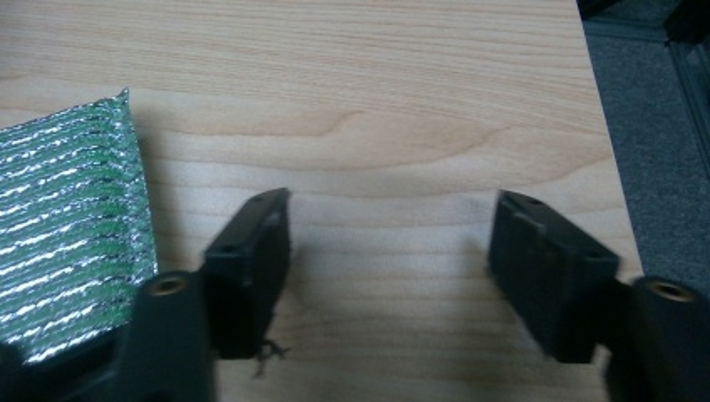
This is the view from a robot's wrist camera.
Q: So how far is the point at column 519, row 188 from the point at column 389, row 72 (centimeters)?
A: 6.7
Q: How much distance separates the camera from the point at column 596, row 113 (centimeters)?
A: 13.5
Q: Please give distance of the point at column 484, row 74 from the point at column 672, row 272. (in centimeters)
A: 86.2
